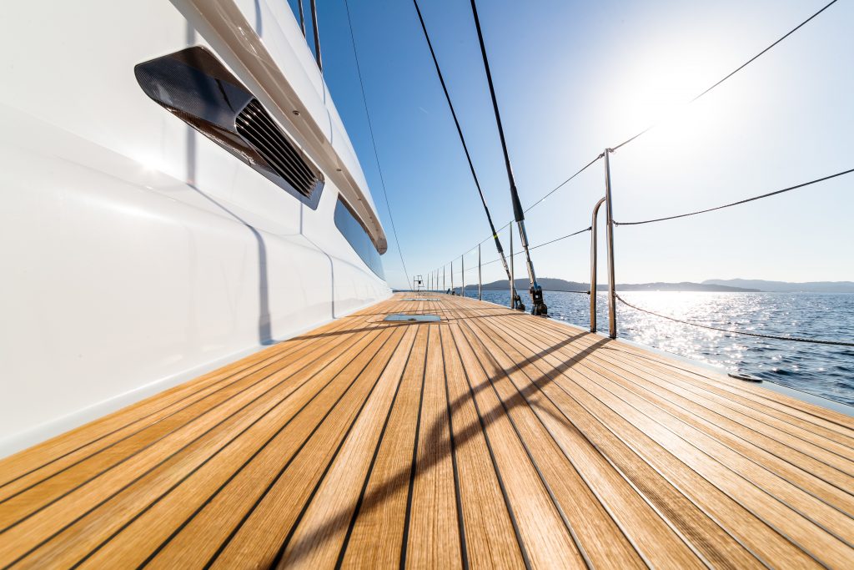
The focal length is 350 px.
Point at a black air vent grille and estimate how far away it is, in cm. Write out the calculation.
Pixel: (276, 148)
Edges: (243, 108), (313, 191)
Span in the image = √((313 − 243)² + (191 − 108)²) = 109 px
Actual span ≈ 42.0 cm
Depth = focal length × actual span ÷ span in the image = 350 × 42.0 ÷ 109 = 134.9 cm
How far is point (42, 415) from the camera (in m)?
0.54
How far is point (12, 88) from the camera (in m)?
0.62
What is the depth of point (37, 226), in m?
0.55
